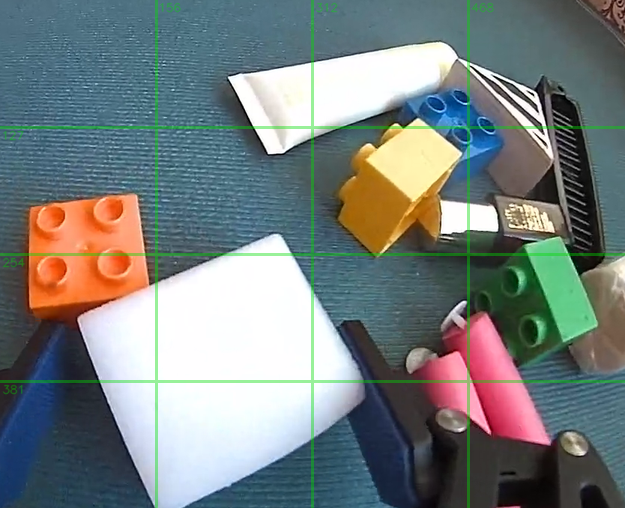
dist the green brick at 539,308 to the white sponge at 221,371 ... 9.1 centimeters
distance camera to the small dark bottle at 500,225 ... 14.7 centimeters
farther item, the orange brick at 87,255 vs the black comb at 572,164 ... The black comb
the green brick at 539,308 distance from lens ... 12.2 centimeters
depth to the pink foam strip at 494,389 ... 12.0 centimeters
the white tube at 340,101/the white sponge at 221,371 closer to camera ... The white sponge
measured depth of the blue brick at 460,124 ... 16.8 centimeters
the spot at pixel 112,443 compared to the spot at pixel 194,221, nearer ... The spot at pixel 112,443
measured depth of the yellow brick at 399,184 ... 12.8 centimeters
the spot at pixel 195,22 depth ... 19.8 centimeters
